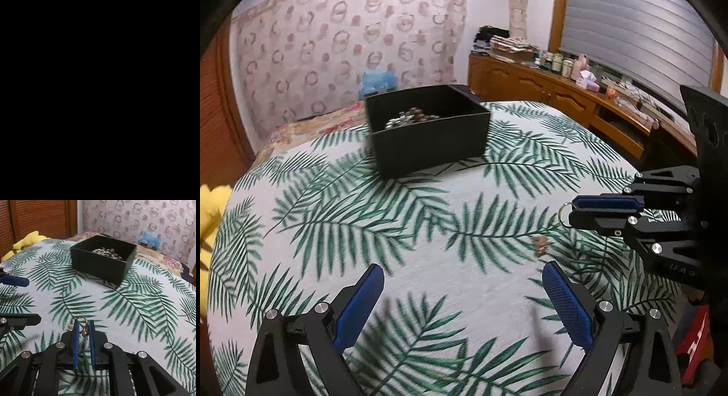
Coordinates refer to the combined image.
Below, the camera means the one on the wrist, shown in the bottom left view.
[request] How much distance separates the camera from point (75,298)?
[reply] 7.8 inches
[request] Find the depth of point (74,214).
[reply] 69.2 inches
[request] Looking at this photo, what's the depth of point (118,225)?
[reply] 68.2 inches
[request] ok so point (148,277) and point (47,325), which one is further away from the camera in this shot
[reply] Point (148,277)
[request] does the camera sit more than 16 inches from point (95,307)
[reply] No
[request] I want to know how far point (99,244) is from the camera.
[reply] 12.1 inches
